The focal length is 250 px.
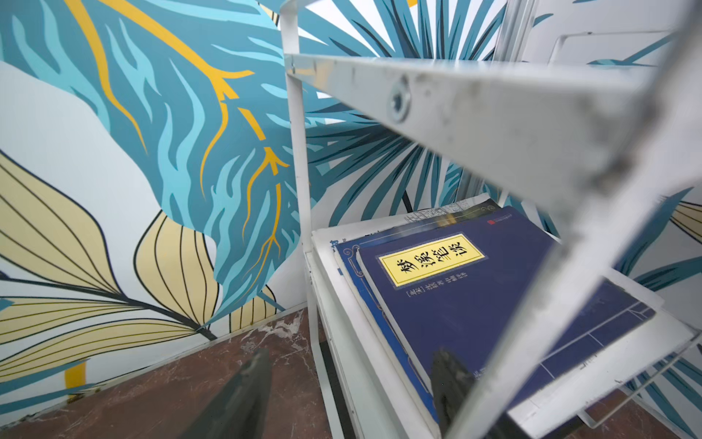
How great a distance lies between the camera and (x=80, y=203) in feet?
0.80

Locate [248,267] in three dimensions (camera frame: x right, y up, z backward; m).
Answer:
(-0.154, -0.069, -0.371)

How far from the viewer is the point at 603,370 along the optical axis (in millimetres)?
167

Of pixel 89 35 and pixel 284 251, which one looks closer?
pixel 89 35

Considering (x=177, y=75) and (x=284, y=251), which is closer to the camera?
(x=177, y=75)

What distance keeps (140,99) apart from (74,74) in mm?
43

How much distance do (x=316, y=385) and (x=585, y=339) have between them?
0.958 feet

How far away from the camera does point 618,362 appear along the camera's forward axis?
172 millimetres

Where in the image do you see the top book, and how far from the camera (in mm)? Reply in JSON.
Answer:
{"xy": [474, 285], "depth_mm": 197}

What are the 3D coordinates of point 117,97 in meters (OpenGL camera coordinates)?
(-0.215, 0.104, -0.226)

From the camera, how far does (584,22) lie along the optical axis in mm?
337

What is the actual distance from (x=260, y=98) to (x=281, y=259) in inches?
8.77

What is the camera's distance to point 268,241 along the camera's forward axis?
370 mm

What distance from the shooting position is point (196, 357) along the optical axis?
1.150 feet

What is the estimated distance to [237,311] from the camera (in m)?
0.39

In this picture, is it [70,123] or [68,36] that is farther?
[70,123]

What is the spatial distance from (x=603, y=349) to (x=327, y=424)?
277 millimetres

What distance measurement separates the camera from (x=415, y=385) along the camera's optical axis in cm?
14.5
